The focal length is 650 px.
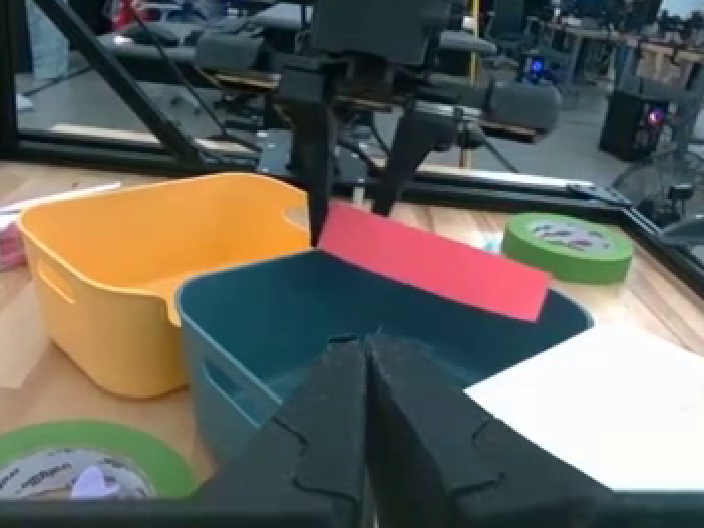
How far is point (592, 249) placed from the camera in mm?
611

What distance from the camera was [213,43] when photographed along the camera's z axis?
324 millimetres

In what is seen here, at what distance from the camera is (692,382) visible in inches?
12.59

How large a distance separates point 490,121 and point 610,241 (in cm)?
36.2

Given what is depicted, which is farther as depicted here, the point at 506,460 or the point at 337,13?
the point at 337,13

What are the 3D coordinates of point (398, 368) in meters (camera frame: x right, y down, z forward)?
(0.006, 0.014, 0.090)

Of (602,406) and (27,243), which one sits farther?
(27,243)

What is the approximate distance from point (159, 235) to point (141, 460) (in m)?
0.220

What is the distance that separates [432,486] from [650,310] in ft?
1.814

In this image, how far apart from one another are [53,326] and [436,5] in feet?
0.948

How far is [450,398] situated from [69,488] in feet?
0.818

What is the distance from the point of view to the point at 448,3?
10.45 inches

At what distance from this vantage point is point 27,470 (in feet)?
0.915

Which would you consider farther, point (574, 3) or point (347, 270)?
point (574, 3)

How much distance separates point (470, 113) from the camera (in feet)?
1.084

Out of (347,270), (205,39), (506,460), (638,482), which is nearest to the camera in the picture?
(506,460)

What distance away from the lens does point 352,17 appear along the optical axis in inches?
10.60

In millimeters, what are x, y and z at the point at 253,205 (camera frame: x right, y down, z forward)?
(-79, -46, 509)

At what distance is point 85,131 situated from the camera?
2.520 ft

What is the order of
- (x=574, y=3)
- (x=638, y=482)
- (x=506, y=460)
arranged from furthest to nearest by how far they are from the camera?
(x=574, y=3) > (x=638, y=482) > (x=506, y=460)

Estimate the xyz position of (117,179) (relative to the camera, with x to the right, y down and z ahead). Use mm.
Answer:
(-260, -93, 695)

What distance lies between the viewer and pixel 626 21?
4.723 metres

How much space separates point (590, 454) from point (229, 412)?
0.152 m
